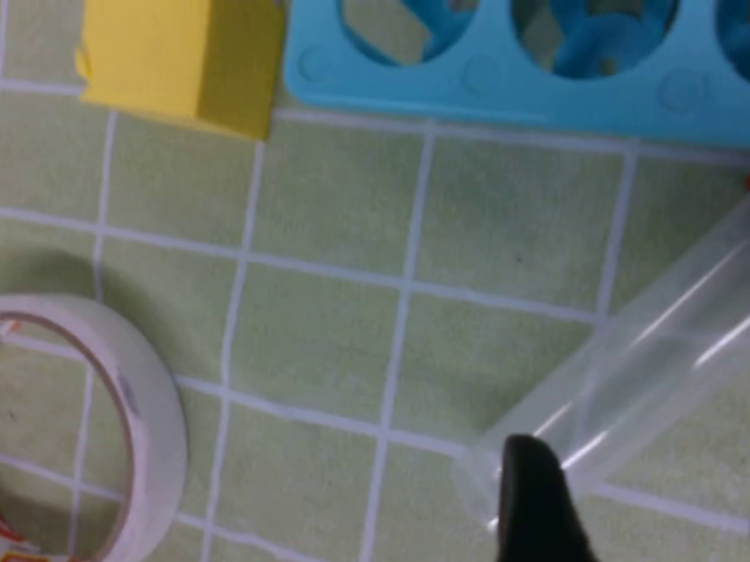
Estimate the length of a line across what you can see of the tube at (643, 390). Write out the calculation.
Actual span ≈ 2.6 cm
Opposite edges: (593, 335), (672, 423)
Apparent span = sqrt((672 - 593)^2 + (423 - 335)^2) = 118 px
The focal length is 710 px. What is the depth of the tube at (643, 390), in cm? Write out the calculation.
Distance = focal length * actual span / apparent span = 710 * 2.6 / 118 = 15.6 cm
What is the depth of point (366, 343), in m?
0.19
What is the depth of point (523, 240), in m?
0.17
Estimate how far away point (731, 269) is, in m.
0.16
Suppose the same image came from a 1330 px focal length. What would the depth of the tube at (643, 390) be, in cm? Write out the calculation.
Distance = focal length * actual span / apparent span = 1330 * 2.6 / 118 = 29.3 cm
